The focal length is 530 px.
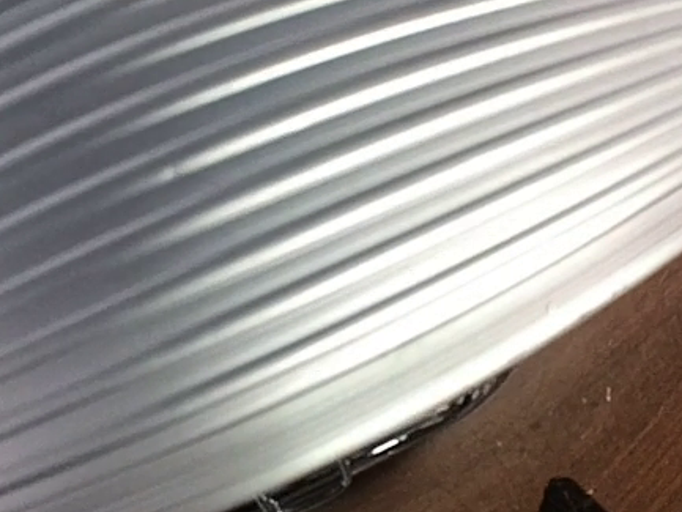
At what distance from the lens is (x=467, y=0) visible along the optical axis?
0.151ft

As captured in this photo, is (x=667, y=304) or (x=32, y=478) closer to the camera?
(x=32, y=478)

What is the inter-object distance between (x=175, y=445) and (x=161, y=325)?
0.038 feet

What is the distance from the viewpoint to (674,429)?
0.15 meters

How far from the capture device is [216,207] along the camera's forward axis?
0.04 m

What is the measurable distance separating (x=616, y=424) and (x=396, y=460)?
0.235 ft

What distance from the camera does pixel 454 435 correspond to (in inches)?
4.87

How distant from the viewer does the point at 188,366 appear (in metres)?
0.04

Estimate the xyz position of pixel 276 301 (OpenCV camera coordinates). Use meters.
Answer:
(-0.006, 0.004, 0.045)

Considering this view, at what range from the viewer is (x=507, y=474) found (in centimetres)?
13.0

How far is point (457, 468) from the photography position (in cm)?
12.5

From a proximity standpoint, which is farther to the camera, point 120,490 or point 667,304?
point 667,304

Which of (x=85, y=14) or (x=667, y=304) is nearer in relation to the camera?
(x=85, y=14)

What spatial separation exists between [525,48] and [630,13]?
17mm

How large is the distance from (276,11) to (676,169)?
0.05m

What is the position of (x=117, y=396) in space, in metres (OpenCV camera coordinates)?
(-0.020, 0.012, 0.043)

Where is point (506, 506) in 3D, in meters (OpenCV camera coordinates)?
(0.045, 0.070, 0.132)

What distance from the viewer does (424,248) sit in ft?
0.16

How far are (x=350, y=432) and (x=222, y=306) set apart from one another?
1.7cm

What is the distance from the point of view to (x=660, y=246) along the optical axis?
2.20 inches

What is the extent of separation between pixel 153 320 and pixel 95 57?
0.074 feet
